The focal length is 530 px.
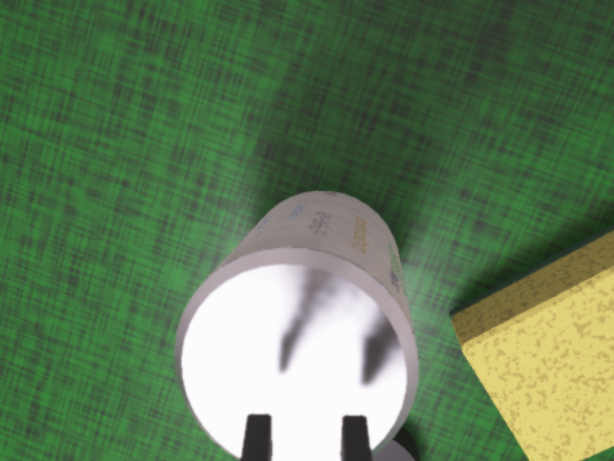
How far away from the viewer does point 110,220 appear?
27.2cm

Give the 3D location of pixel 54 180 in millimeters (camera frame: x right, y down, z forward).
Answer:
(-128, -26, 270)

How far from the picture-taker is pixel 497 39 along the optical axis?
0.756 ft

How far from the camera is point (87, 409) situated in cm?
29.9

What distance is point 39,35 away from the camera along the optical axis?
0.25m

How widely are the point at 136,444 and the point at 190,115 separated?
18.4 cm

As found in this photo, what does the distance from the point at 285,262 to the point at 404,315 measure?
0.04 m

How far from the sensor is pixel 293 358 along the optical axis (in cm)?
15.6

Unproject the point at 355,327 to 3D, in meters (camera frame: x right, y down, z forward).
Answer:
(0.014, 0.027, 0.152)

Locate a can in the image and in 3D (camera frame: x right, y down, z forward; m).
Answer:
(302, 333), at (-0.001, 0.030, 0.154)

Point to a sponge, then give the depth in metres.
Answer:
[604, 336], 0.216 metres

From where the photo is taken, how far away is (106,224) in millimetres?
272

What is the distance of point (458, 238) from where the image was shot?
0.25m

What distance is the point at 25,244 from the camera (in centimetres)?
28.0

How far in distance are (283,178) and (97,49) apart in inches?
4.28
